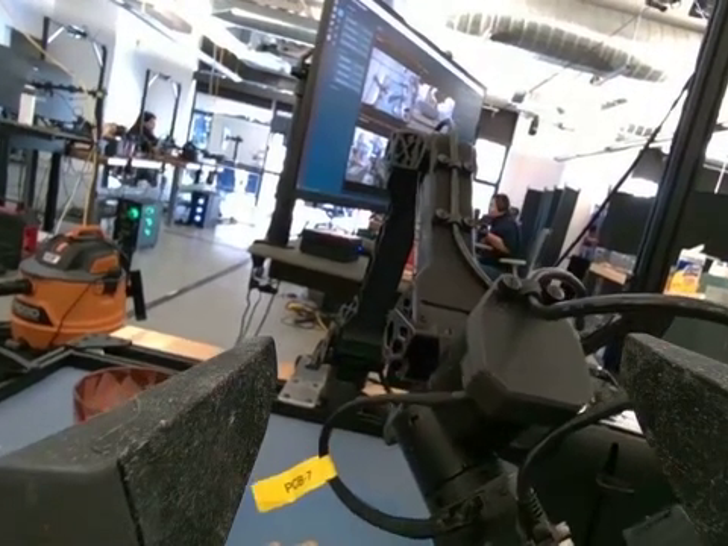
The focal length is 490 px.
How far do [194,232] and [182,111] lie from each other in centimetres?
121.6

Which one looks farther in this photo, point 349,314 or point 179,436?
point 349,314

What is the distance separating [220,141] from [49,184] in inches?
67.13

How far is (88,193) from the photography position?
3.771 meters

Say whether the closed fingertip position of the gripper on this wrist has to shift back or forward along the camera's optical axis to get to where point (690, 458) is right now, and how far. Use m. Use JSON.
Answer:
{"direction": "back", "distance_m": 0.028}

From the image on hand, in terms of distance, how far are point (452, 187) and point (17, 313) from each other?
2.527 meters

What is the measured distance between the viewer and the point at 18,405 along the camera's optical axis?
22.18 inches

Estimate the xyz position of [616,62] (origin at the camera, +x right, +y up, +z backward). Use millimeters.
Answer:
(2044, 1702, -3794)

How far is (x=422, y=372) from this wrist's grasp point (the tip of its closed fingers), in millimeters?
206

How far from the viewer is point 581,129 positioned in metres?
4.614

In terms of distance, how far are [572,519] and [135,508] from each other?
42.0cm

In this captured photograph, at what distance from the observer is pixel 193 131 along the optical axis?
16.639ft

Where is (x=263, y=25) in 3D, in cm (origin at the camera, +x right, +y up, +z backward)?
(-95.2, 237.4, -479.8)

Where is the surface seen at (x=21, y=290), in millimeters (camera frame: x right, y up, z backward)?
(-1516, -78, -2311)

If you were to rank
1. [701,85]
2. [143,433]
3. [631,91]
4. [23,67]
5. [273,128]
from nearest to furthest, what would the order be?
[143,433] < [701,85] < [23,67] < [631,91] < [273,128]

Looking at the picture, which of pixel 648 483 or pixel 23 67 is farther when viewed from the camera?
pixel 23 67

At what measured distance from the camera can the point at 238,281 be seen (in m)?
4.234

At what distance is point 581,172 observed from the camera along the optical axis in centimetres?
469.0

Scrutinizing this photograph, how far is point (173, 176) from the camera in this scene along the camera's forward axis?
5.053 meters

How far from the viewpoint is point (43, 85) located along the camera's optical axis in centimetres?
364.3

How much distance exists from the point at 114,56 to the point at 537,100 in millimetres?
3946

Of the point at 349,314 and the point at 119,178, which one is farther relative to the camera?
the point at 119,178

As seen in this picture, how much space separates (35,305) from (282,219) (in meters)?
1.824

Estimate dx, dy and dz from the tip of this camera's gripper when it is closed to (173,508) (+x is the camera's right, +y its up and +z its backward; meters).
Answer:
(-0.047, -0.013, 0.037)

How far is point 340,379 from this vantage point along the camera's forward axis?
69.4cm

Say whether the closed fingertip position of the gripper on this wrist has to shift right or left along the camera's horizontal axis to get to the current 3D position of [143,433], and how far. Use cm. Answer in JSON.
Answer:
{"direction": "left", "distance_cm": 4.9}

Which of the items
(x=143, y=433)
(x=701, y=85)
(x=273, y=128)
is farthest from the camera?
(x=273, y=128)
